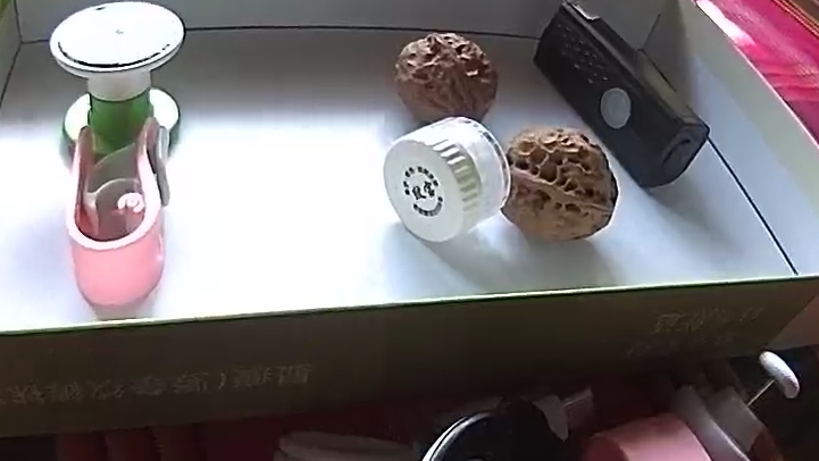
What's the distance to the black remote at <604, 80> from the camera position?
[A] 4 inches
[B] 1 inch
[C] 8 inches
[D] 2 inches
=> [C] 8 inches
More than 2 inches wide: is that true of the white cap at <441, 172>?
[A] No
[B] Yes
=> [A] No
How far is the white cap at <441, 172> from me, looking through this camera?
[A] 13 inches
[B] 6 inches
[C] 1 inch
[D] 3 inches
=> [B] 6 inches
